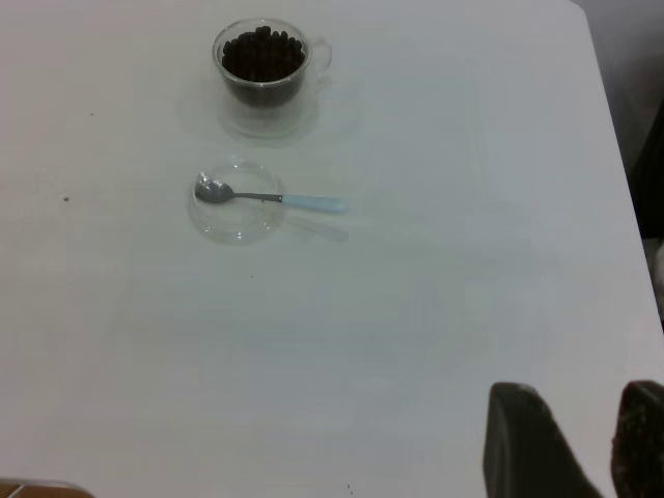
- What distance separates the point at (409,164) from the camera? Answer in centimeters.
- 59.1 centimeters
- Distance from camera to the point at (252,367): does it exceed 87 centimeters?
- no
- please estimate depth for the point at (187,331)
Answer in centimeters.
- 49.5 centimeters
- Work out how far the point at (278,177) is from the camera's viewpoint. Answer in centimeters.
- 57.9 centimeters
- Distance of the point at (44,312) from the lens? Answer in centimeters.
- 50.0 centimeters
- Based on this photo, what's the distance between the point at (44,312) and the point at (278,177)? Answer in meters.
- 0.227 meters
